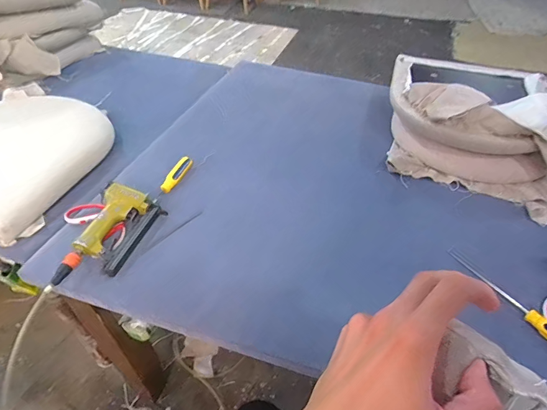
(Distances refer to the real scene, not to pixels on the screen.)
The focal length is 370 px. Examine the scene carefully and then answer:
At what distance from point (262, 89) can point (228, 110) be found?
6.31 inches

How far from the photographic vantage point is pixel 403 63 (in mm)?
1156

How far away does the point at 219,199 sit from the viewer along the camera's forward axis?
89.4 cm

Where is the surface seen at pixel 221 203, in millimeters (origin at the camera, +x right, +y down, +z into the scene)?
(-122, -4, 892)

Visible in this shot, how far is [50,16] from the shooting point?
4.280 feet

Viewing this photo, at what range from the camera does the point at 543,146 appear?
757 millimetres

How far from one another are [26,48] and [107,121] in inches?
18.72

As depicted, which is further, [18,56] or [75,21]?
[75,21]

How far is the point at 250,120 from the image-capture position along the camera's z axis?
1108 mm

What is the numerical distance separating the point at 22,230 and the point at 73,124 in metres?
0.310

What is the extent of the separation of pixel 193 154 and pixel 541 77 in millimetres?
1005

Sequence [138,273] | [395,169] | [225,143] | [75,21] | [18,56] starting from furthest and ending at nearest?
[75,21], [18,56], [225,143], [395,169], [138,273]

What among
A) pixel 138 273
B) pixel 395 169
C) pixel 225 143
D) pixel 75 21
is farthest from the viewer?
pixel 75 21

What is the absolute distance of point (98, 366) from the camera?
1372 millimetres

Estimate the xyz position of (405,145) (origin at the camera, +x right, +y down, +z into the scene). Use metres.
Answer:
(0.358, -0.161, 0.966)

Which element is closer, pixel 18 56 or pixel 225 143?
pixel 225 143

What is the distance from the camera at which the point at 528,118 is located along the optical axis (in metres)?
0.820

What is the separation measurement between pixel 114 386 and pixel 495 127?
1.430m

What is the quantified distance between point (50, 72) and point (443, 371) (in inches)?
60.30

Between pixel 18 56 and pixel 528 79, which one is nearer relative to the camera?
pixel 528 79

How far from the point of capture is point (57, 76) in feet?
4.417

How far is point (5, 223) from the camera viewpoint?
78.8 cm

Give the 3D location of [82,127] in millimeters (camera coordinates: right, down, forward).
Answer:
(-481, -197, 975)
